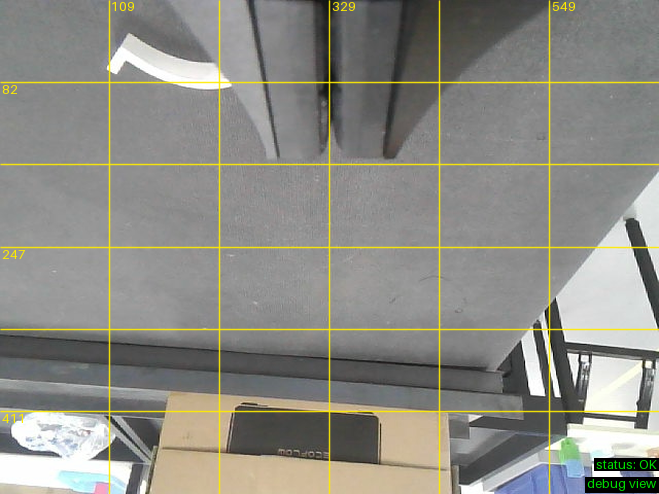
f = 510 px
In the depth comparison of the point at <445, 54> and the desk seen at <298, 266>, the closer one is the point at <445, 54>.
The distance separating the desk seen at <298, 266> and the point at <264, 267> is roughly 45 millimetres.
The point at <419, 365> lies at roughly 889 millimetres from the camera.
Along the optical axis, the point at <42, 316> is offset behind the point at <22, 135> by 323 millimetres.
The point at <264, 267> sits 656 millimetres from the camera.
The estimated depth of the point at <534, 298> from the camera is 699 millimetres.
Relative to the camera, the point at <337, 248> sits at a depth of 614 millimetres.
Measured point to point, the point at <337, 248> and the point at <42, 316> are 515 millimetres apart.
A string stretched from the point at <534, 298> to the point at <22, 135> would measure 629 millimetres.
